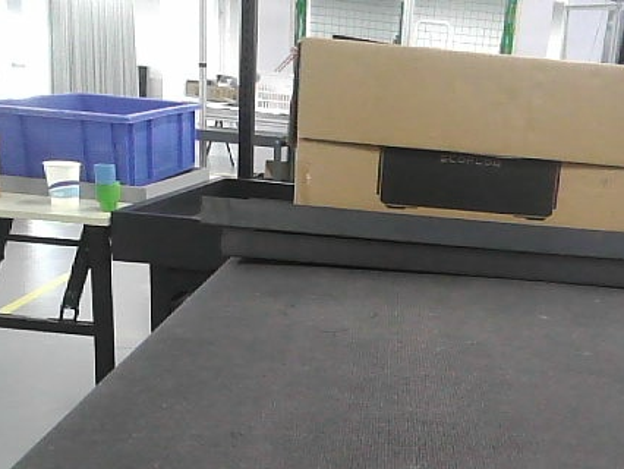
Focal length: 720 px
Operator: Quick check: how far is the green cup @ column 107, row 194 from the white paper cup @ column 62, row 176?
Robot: 11 centimetres
